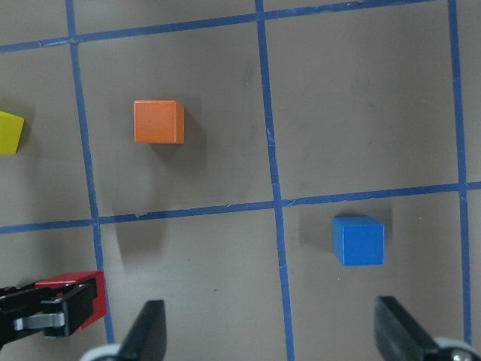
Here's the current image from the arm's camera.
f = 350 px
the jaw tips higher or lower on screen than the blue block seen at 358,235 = lower
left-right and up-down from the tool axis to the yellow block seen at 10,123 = 0.303m to the left and 0.098m up
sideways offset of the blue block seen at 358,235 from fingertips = 0.122m to the right
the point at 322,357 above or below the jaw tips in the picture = below
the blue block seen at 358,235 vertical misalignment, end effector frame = 0.033m down
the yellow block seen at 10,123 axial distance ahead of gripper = 0.288m
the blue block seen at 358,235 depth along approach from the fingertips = 0.245m
